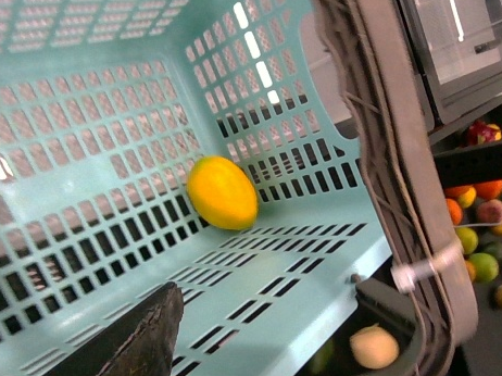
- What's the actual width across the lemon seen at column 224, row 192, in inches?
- Side to side, the width of the lemon seen at column 224, row 192 is about 2.2 inches.
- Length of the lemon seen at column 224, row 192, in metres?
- The object referred to as the lemon seen at column 224, row 192 is roughly 0.080 metres long.
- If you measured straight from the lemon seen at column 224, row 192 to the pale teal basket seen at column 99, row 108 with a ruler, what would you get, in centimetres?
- The real-world distance between the lemon seen at column 224, row 192 and the pale teal basket seen at column 99, row 108 is approximately 12.7 centimetres.
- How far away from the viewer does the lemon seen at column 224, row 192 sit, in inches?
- Seen from the camera, the lemon seen at column 224, row 192 lies at a depth of 15.4 inches.
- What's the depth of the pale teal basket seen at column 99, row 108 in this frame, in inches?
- The distance between the lens and the pale teal basket seen at column 99, row 108 is 14.4 inches.
